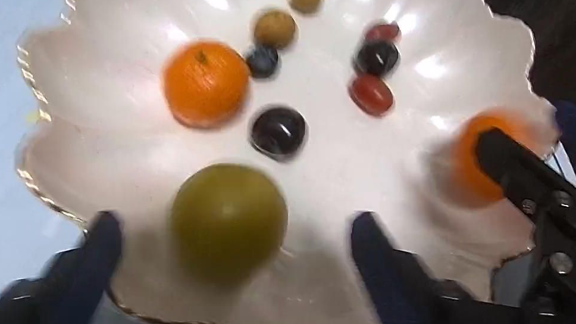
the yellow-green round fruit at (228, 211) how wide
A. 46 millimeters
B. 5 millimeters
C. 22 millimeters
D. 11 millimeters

A.

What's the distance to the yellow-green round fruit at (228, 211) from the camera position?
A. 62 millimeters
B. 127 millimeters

B.

